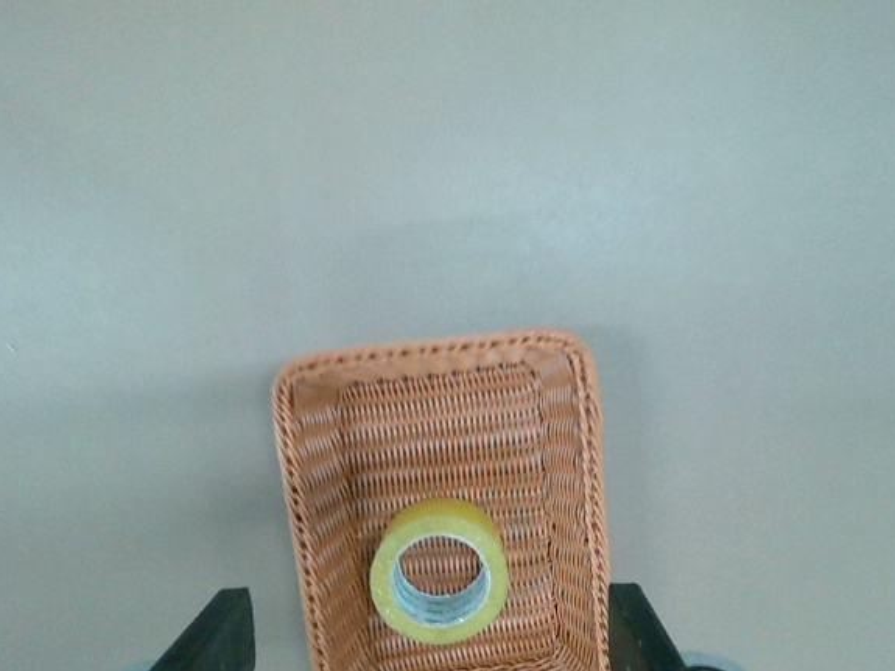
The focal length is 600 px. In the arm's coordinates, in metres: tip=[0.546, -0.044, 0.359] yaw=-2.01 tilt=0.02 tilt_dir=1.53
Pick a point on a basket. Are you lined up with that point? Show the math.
Basket: pixel (486, 421)
Where the gripper would land: (461, 396)
Offset right in the image ≈ 0.020 m
Offset up in the image ≈ -0.022 m
Image right, in the arm's axes = (cos(yaw), sin(yaw)) = (cos(-2.01), sin(-2.01)) = (-0.425, -0.905)
Image up, in the arm's axes = (-sin(yaw), cos(yaw)) = (0.905, -0.425)
Move = offset right * image right + offset up * image up = 0.020 * (-0.425, -0.905) + (-0.022) * (0.905, -0.425) = (-0.028, -0.009) m
New position = tip + move = (0.546, -0.044) + (-0.028, -0.009) = (0.518, -0.053) m
Length of the move = sqrt((-0.028)^2 + (-0.009)^2) = 0.029 m
Lined up (within 0.02 m)? 0.029 >= 0.02, so no
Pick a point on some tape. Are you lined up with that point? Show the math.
Tape: pixel (430, 618)
Where the gripper would land: (461, 396)
Offset right in the image ≈ -0.028 m
Offset up in the image ≈ -0.183 m
Image right, in the arm's axes = (cos(yaw), sin(yaw)) = (cos(-2.01), sin(-2.01)) = (-0.425, -0.905)
Image up, in the arm's axes = (-sin(yaw), cos(yaw)) = (0.905, -0.425)
Move = offset right * image right + offset up * image up = -0.028 * (-0.425, -0.905) + (-0.183) * (0.905, -0.425) = (-0.154, 0.103) m
New position = tip + move = (0.546, -0.044) + (-0.154, 0.103) = (0.392, 0.059) m
Length of the move = sqrt((-0.154)^2 + 0.103^2) = 0.185 m
Lined up (within 0.02 m)? 0.185 >= 0.02, so no
